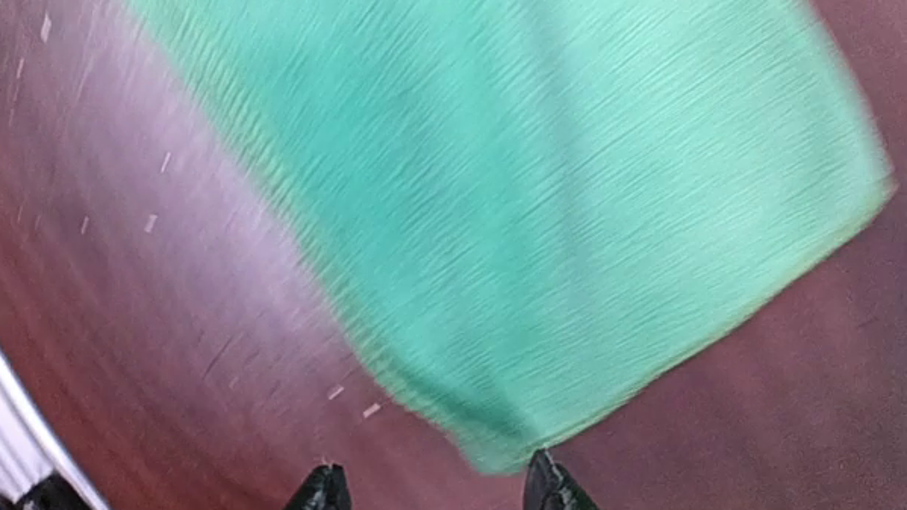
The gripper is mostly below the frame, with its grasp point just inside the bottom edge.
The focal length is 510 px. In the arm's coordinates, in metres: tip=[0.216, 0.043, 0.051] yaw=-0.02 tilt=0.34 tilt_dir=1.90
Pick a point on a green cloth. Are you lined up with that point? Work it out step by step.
Green cloth: at (551, 123)
Where the gripper would land: (456, 397)
Offset right in the image ≈ 0.024 m
Offset up in the image ≈ 0.073 m
Image right, in the arm's axes = (cos(yaw), sin(yaw)) = (cos(-0.02), sin(-0.02)) = (1.000, -0.020)
Image up, in the arm's axes = (-sin(yaw), cos(yaw)) = (0.020, 1.000)
Move = offset right · image right + offset up · image up = 0.024 · (1.000, -0.020) + 0.073 · (0.020, 1.000) = (0.025, 0.073) m
Goal = tip + move = (0.216, 0.043) + (0.025, 0.073) = (0.241, 0.116) m
Distance to move = √(0.025² + 0.073²) = 0.077 m
Lined up (within 0.02 m)? 0.077 ≥ 0.02, so no
